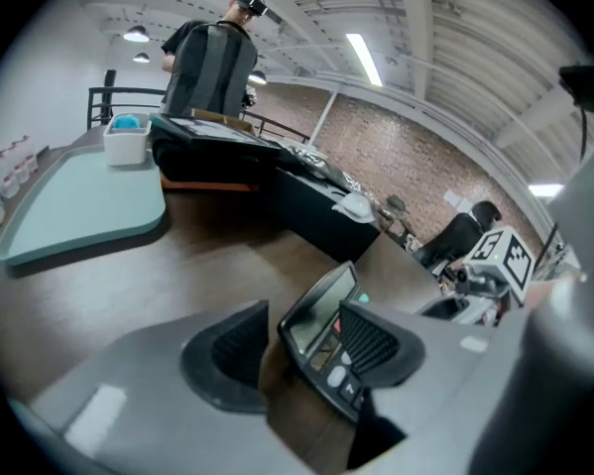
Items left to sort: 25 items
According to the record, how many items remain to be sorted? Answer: There are 25 items left to sort.
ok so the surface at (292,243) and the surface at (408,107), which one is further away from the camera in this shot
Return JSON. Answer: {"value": "surface at (408,107)"}
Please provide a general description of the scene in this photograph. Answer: A gripper with dark, ridged fingers is positioned at a calculator above a brown tabletop, with a pale green tray and a small white container farther back. People are visible in the background of a bright room that has a brick wall and a white ceiling with lights.
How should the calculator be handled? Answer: Grip it gently by its edges, avoiding pressure on the screen.
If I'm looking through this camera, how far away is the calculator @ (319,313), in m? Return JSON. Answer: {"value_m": 0.12}
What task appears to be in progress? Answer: Grasping a calculator with a gripper.
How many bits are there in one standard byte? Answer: Eight bits.
